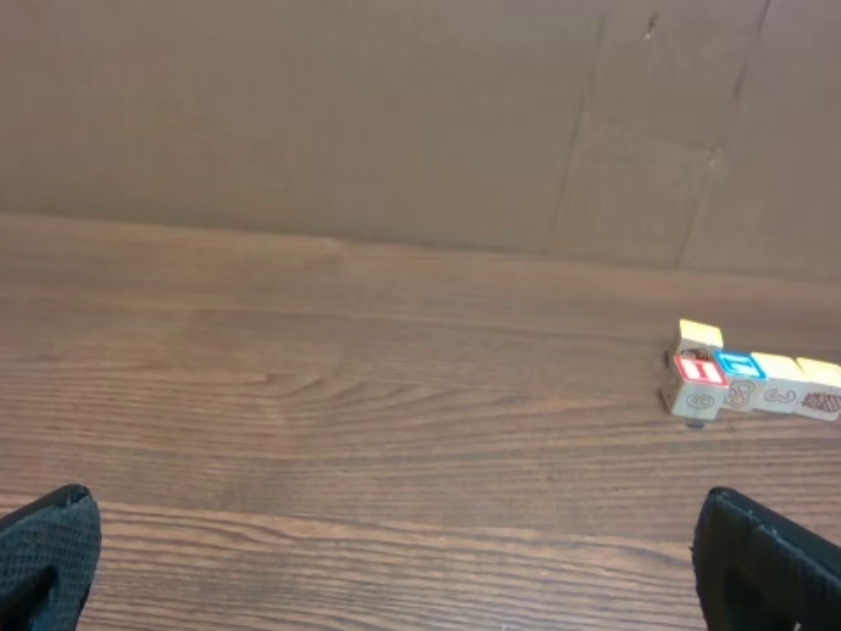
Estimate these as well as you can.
Q1. how far do the fingers have to go forward to get to the cube at pixel 829,393
Use a full sentence.
A1. To be level with the cube at pixel 829,393, the gripper must still advance 26.0 cm.

Q2. How far apart sideways are the gripper tips and the cube at pixel 829,393, and in what direction? Use a full sentence.
A2. The lateral offset of the cube at pixel 829,393 from the gripper fingertips is 30.8 cm to the right.

